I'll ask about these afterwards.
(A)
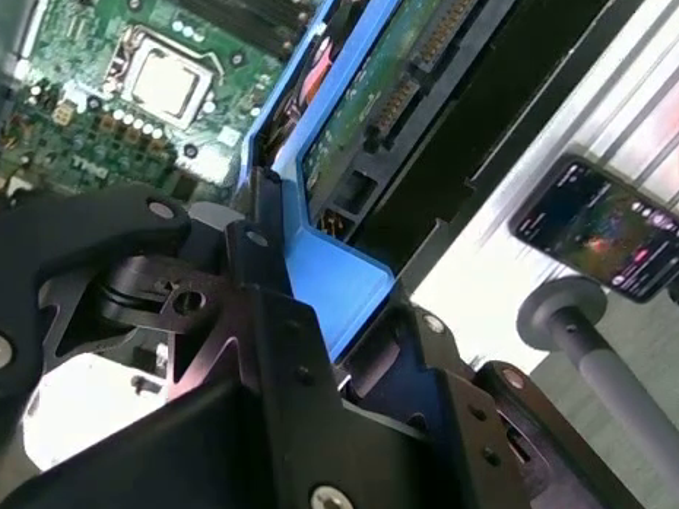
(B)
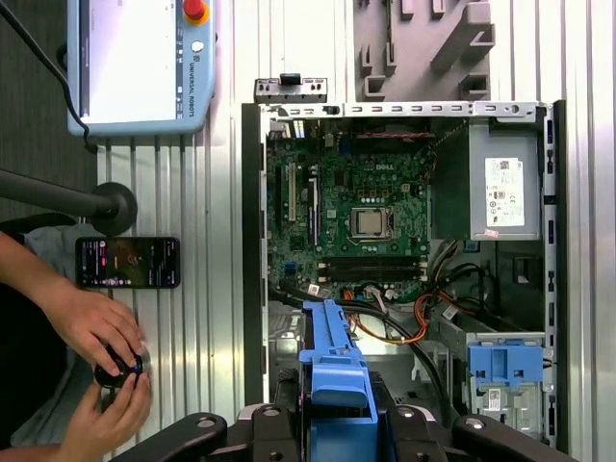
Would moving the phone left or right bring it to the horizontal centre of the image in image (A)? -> left
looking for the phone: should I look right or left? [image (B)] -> left
